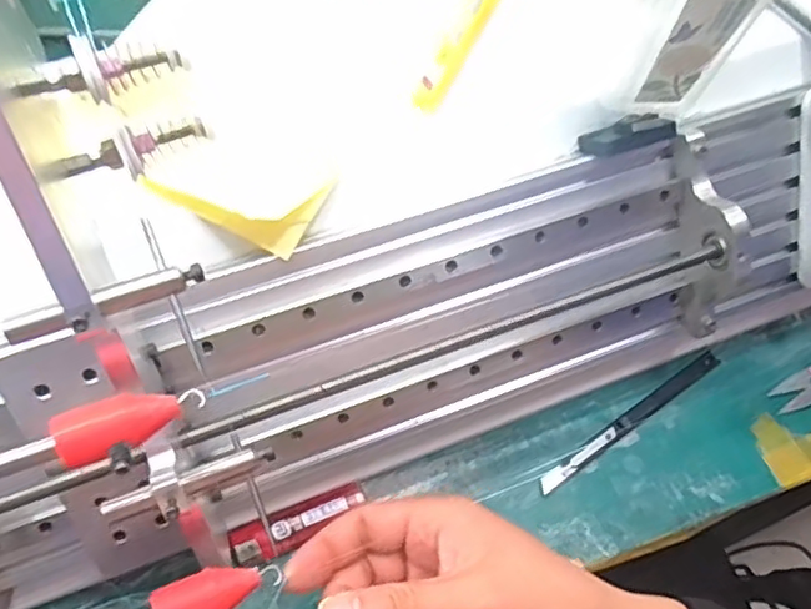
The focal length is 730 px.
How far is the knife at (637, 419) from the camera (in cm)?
45.9
